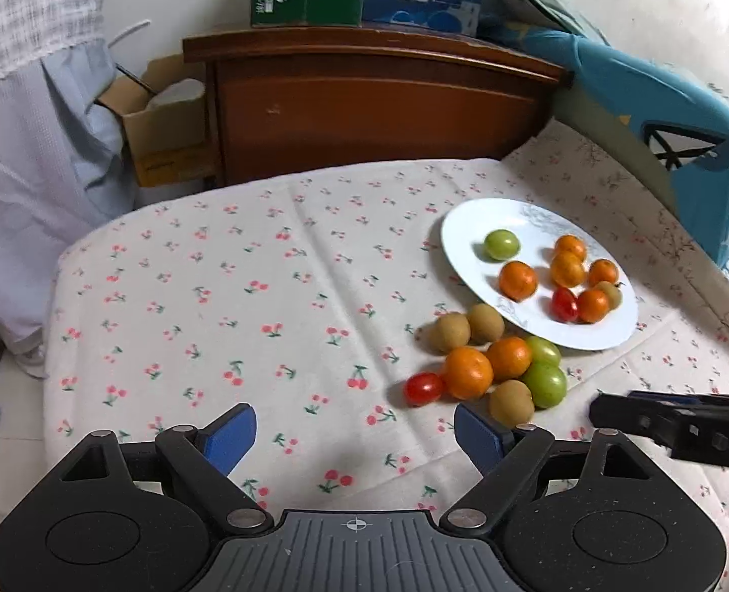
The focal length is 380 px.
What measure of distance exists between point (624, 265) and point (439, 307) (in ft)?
0.87

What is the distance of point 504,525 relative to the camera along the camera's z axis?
5.7 centimetres

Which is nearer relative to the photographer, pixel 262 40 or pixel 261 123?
pixel 262 40

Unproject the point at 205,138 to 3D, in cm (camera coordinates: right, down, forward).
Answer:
(-23.7, -23.9, 49.6)

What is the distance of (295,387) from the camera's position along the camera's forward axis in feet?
0.72

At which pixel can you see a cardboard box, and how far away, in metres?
(165,121), 0.449 metres

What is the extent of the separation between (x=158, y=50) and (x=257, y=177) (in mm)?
490

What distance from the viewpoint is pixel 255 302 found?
0.863 feet

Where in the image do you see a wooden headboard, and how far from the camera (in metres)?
[372, 106], 0.408 metres

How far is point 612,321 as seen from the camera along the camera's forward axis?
0.904 ft

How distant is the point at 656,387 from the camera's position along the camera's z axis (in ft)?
0.79

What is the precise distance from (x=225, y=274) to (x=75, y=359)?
135 millimetres

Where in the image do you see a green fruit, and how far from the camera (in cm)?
(501, 244), 30.9 cm

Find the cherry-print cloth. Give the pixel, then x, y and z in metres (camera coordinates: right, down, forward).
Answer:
(256,297), at (-0.078, 0.001, 0.266)

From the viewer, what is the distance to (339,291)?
27.8 cm

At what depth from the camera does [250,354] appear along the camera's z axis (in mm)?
231

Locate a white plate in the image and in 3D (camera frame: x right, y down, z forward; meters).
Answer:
(468, 222), at (0.100, -0.072, 0.349)

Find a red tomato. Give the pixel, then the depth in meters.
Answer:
[424, 388], 0.212 meters

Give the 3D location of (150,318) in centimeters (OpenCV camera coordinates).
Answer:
(-15.4, 1.5, 24.0)

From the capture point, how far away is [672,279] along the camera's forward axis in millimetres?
321

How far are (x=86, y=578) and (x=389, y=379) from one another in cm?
20.5

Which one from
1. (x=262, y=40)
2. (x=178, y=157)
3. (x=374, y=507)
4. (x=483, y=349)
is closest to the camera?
(x=374, y=507)

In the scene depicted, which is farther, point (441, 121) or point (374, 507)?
point (441, 121)
